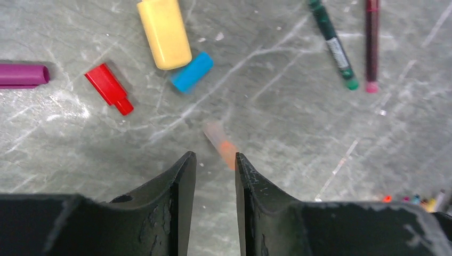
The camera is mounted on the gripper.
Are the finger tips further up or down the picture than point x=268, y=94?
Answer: down
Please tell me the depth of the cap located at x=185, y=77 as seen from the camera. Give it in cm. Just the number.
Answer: 15.6
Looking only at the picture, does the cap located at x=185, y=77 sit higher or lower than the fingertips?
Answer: higher
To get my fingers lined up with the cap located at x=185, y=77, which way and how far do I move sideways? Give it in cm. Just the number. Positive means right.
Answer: -2.1
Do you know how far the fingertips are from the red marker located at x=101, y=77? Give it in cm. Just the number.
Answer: 8.5
